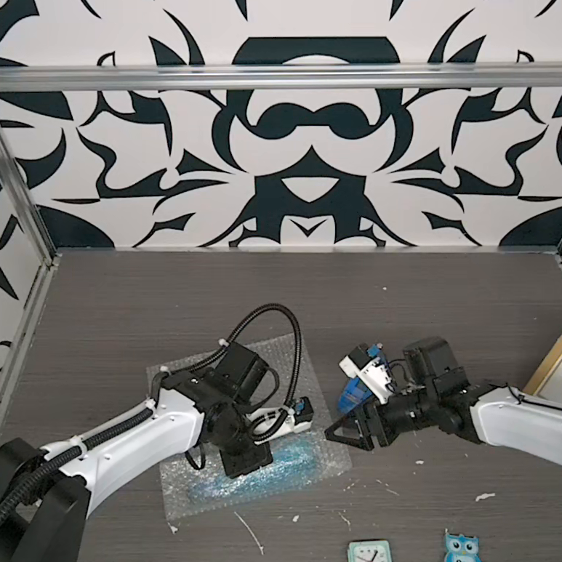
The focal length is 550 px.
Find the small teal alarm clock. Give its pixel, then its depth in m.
(370, 559), 0.807 m
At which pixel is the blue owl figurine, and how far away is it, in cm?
(463, 561), 81.2 cm
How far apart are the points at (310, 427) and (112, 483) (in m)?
0.358
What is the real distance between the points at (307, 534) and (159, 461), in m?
0.382
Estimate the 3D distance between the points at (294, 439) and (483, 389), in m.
0.304
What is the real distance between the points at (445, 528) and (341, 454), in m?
0.197
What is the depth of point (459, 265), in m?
1.245
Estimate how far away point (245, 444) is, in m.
0.761
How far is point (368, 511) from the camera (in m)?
0.878
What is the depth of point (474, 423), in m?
0.672
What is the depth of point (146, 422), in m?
0.556
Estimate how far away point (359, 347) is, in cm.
82.3
